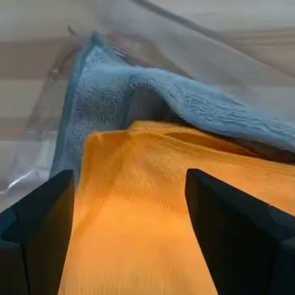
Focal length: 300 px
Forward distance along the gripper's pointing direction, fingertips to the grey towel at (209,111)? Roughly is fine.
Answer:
6 cm
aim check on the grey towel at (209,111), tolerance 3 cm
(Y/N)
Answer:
N
